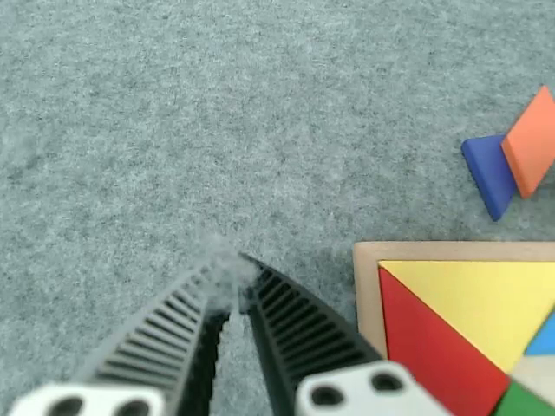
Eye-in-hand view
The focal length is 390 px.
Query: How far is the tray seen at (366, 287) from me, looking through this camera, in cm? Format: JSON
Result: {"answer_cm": 17.1}
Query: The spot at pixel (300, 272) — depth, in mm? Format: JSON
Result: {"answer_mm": 180}
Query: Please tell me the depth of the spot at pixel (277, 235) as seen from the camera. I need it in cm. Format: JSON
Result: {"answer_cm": 18.7}
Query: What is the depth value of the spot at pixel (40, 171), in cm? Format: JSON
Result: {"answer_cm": 19.5}
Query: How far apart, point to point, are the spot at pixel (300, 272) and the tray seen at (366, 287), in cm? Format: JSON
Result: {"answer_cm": 3.0}
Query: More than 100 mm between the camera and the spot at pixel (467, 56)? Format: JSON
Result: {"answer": true}
